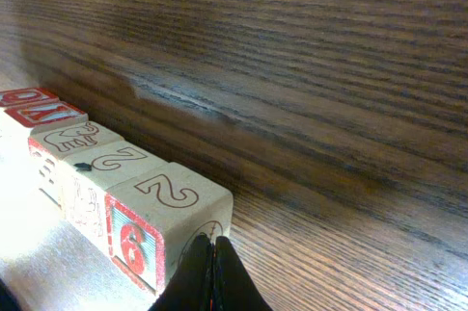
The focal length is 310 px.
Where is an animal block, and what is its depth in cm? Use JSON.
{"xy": [117, 161], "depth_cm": 11.9}
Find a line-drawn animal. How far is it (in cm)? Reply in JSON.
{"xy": [73, 138], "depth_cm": 13.4}
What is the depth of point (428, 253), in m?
0.078
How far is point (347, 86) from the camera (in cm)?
8.0
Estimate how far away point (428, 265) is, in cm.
7.9
